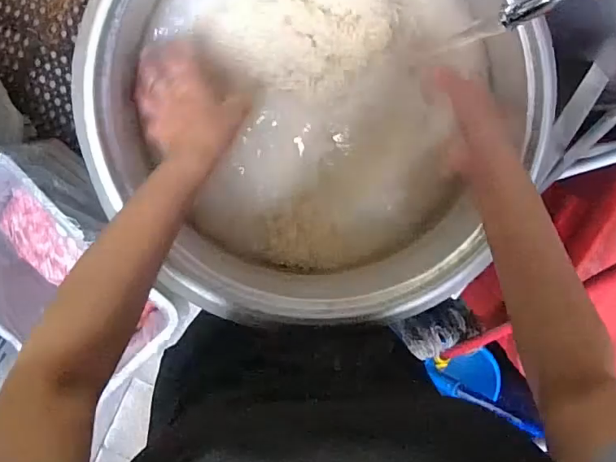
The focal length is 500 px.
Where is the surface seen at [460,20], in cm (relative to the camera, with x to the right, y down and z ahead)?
(16.2, -22.5, 48.3)

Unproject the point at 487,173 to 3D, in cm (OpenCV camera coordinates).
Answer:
(14.2, -4.5, 37.5)

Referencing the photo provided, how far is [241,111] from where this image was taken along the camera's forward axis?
1.413 ft

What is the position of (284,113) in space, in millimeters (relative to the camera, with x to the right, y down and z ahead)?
(-24, -121, 505)

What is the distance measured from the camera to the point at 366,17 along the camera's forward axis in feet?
1.445

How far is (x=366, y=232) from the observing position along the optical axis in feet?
1.818

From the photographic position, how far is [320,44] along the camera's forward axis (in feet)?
1.497

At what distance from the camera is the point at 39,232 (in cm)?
104.3

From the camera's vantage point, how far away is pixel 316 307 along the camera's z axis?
0.462 m

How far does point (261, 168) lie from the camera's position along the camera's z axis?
1.717 feet

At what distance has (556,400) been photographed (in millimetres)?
312

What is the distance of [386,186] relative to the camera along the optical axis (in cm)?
54.8
